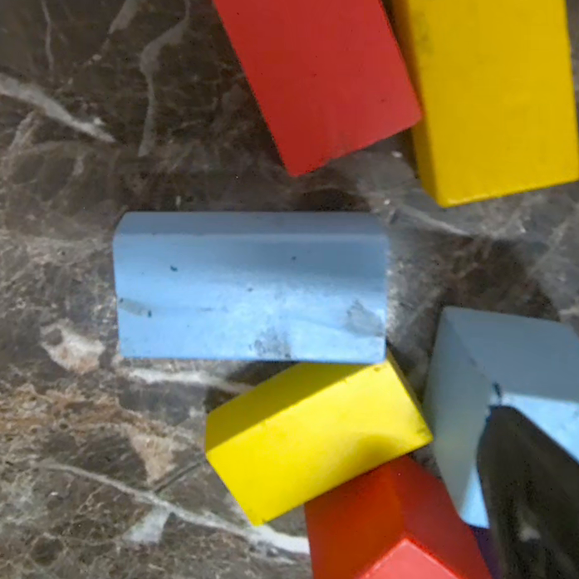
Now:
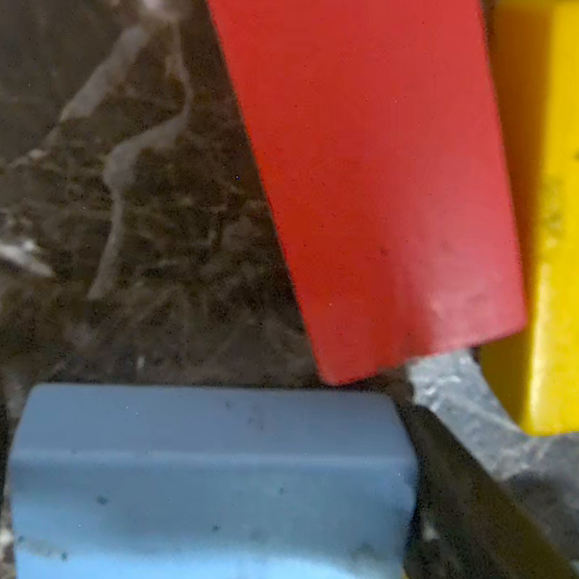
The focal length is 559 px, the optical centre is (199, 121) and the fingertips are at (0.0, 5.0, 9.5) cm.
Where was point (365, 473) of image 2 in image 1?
[350, 246]
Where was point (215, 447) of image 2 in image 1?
[246, 231]
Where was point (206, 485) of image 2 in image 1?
[242, 255]
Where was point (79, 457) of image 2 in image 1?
[158, 238]
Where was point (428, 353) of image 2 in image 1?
[358, 148]
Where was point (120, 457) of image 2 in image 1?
[185, 237]
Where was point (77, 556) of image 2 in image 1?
[158, 313]
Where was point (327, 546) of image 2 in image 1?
[329, 303]
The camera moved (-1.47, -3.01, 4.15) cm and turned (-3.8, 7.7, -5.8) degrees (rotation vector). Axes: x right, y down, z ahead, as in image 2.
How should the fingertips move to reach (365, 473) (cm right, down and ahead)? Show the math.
Match in image 1: (350, 246)
Lens distortion: small
With the camera's turn undone = (350, 246) rotated by (3.8, -7.7, 5.8) degrees = (260, 215)
Parallax in y = 215 - 473 = -258 px
Pixels from centre = 215 - 121 = 94 px
Depth = (focal length * move down - pixels from centre * move ahead) / parallax = (559 * (-3.01) - 94 * 4.15) / (-258) = (-1682.59 - 390.1) / (-258) = -2072.69 / (-258) = 8.0 cm
Right of the camera: about 2.4 cm
Down from the camera: about 4.7 cm
Offset = (right, down, depth) - fingertips = (2.4, 4.7, 8.0) - (0.0, 5.0, 9.5) = (2.4, -0.3, -1.5) cm
Between the fingers? maybe
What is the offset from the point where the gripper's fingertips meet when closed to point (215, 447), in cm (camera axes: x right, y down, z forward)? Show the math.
Match in image 1: (246, 231)
Lens distortion: small
With the camera's turn undone = (246, 231) rotated by (3.8, -7.7, 5.8) degrees = (161, 193)
Parallax in y = 193 - 447 = -254 px
Pixels from centre = 193 - 121 = 72 px
Depth = (focal length * move down - pixels from centre * move ahead) / parallax = (559 * (-3.01) - 72 * 4.15) / (-254) = (-1682.59 - 298.8) / (-254) = -1981.39 / (-254) = 7.8 cm
Right of the camera: about 0.2 cm
Down from the camera: about 4.3 cm
Offset = (right, down, depth) - fingertips = (0.2, 4.3, 7.8) - (0.0, 5.0, 9.5) = (0.2, -0.7, -1.7) cm
Between the fingers? maybe
